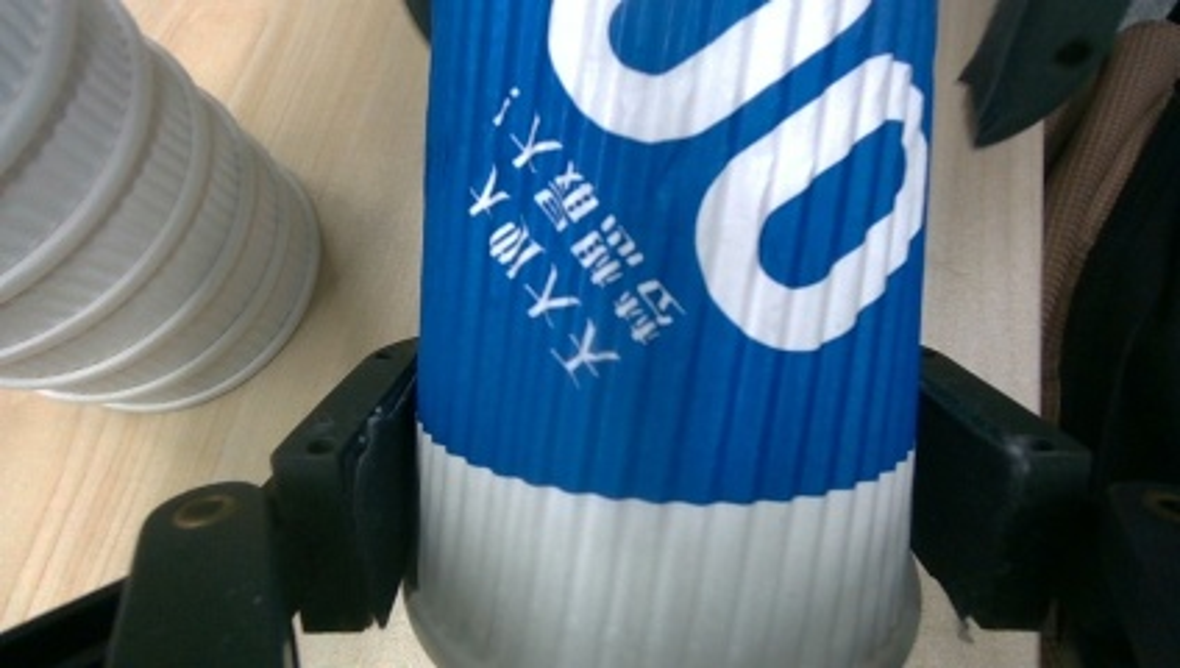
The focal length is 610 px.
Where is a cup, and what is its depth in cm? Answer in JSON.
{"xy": [669, 279], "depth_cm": 4.8}
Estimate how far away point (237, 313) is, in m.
0.138
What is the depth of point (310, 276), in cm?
15.8
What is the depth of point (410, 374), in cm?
8.2
